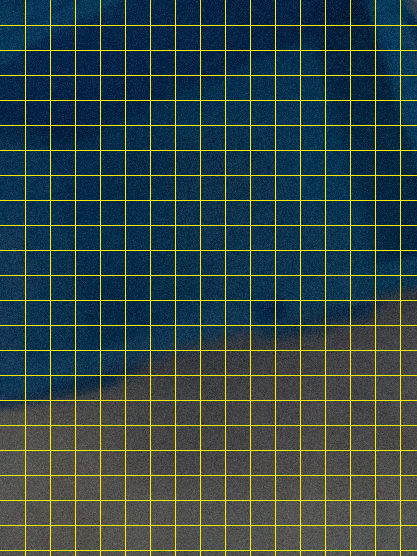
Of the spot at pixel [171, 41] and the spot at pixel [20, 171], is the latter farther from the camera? yes
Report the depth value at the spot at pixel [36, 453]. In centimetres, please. 48.3
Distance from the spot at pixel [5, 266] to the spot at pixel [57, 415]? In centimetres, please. 10.4
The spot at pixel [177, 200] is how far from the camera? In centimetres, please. 43.7
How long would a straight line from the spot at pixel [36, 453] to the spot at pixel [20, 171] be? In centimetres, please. 16.4
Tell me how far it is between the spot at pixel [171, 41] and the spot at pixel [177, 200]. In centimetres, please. 9.4
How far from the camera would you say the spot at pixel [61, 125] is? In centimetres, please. 44.2
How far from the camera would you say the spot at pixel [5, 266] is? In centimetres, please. 41.9
